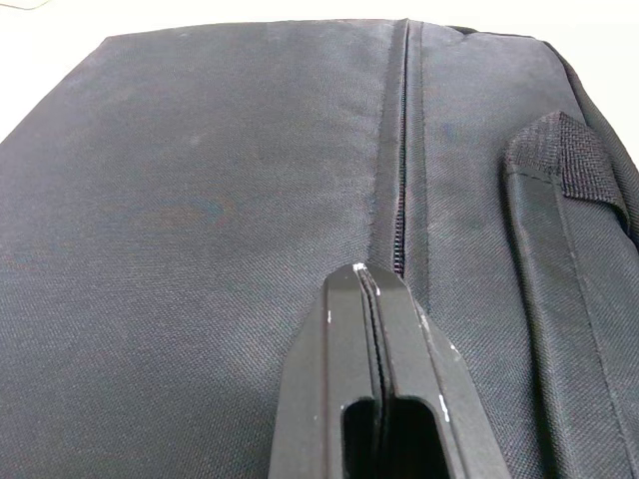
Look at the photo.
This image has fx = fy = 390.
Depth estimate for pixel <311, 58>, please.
Around 18.5 cm
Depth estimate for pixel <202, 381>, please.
Around 9.4 cm
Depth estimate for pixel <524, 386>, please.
Around 8.8 cm
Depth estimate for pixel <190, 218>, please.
Around 12.8 cm
